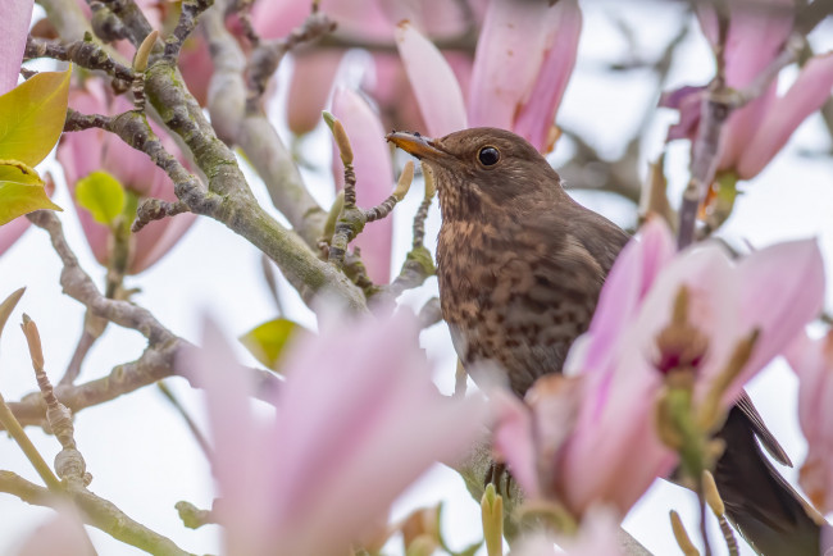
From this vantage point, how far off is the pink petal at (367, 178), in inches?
25.4 inches
